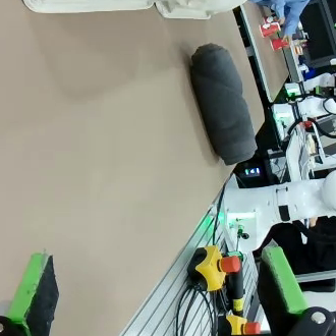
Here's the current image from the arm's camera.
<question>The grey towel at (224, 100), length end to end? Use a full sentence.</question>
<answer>The actual length of the grey towel at (224, 100) is close to 215 mm.</answer>
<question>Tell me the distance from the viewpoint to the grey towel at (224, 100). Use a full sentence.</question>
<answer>Seen from the camera, the grey towel at (224, 100) lies at a depth of 608 mm.</answer>
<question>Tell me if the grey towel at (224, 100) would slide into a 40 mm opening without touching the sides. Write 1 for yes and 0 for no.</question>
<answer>0</answer>
